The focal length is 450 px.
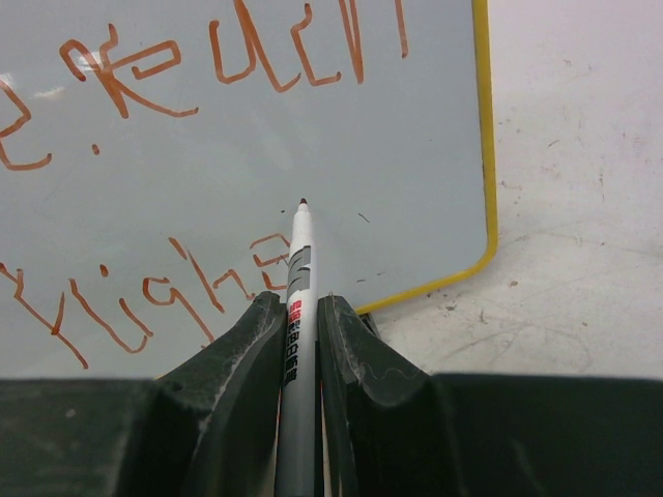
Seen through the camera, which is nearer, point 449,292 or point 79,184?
point 79,184

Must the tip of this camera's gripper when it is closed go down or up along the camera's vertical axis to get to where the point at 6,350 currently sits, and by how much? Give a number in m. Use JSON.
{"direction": "down", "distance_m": 0.035}

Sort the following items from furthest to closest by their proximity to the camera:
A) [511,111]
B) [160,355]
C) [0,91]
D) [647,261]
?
[511,111]
[647,261]
[160,355]
[0,91]

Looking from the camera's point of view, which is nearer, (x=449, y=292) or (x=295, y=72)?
(x=295, y=72)

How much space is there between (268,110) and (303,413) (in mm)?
123

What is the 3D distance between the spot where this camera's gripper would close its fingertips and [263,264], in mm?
80

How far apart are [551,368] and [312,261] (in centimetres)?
16.9

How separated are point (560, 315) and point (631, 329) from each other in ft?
0.116

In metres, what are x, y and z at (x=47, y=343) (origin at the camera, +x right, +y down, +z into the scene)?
(-0.149, 0.050, 0.227)

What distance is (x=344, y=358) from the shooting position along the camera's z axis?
0.288 ft

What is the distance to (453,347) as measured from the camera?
261mm

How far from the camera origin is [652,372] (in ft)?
0.788

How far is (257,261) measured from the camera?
223 millimetres

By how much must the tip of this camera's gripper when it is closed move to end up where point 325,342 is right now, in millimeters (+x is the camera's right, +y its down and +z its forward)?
(9, 4, -42)

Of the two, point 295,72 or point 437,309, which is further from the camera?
point 437,309

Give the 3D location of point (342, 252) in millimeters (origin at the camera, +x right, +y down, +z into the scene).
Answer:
(5, 2, 229)

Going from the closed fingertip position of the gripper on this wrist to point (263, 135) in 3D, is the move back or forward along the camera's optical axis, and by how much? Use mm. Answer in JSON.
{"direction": "forward", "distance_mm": 36}

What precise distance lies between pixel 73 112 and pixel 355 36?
112 mm

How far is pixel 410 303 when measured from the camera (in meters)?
0.277

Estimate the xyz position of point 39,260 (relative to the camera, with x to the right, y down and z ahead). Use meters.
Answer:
(-0.134, 0.005, 0.199)

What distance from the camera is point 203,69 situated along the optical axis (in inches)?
6.55

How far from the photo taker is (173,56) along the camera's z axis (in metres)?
0.162

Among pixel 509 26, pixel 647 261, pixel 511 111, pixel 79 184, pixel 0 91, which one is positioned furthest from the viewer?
pixel 509 26

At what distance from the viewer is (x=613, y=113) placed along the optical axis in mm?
324

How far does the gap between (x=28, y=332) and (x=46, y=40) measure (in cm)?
14.6

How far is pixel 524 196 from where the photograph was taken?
0.302 metres

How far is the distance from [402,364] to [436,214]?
15.0 centimetres
